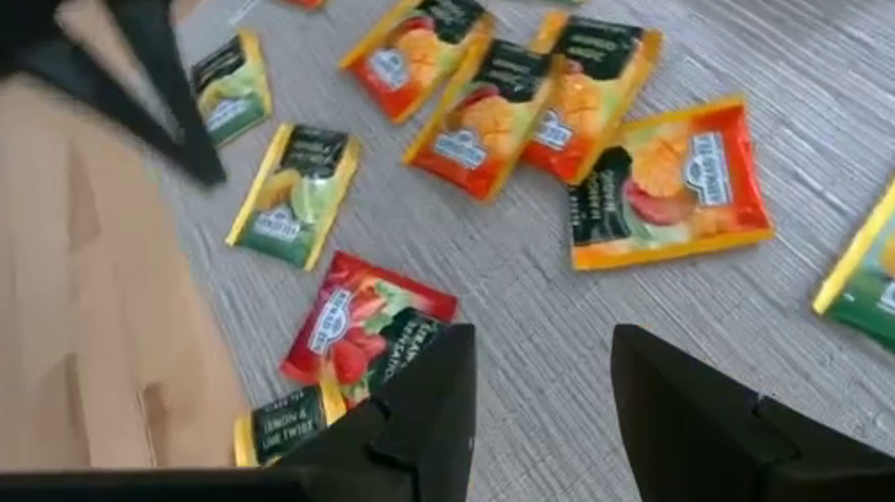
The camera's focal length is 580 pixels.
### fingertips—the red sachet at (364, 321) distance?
181 mm

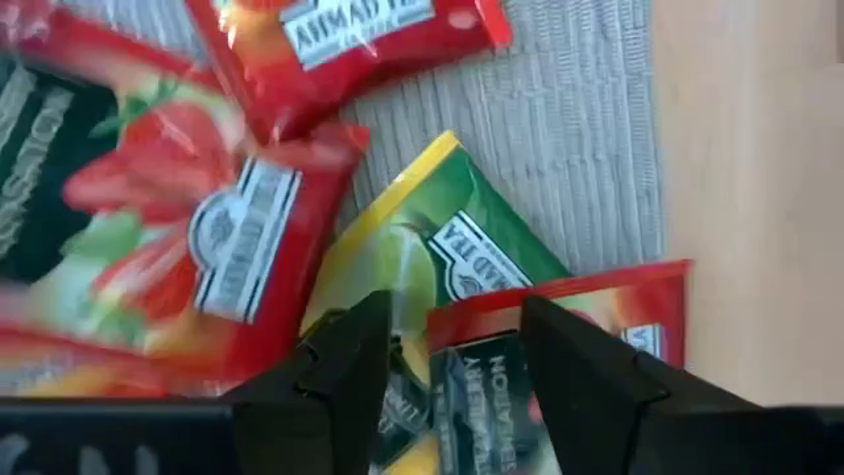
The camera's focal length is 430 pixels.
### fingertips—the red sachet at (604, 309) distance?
37 mm

